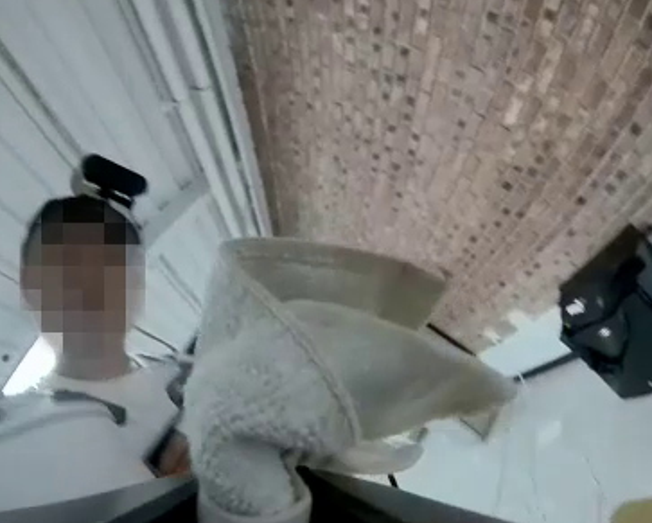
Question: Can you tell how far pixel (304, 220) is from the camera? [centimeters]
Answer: It's about 240.7 cm away.

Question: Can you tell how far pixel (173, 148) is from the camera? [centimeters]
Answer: It's about 179.6 cm away.

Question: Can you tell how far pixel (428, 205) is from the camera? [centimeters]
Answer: It's about 161.8 cm away.

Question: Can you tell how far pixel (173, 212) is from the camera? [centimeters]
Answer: It's about 188.9 cm away.

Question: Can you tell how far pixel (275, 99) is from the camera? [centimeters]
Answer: It's about 164.1 cm away.

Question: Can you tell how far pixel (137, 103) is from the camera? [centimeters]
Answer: It's about 141.5 cm away.

